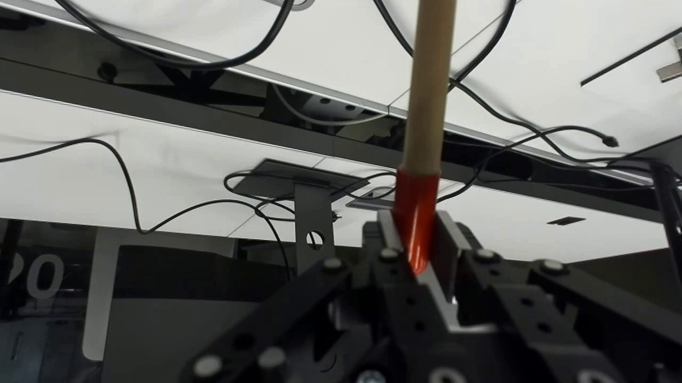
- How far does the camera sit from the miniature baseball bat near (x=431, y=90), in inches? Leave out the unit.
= 5.9
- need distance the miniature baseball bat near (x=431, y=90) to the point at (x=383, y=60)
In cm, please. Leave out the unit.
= 31.9
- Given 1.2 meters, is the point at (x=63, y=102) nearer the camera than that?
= yes
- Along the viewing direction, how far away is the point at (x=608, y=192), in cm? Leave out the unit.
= 96.7
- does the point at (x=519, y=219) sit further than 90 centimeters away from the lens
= yes
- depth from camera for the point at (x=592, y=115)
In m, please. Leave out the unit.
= 0.583
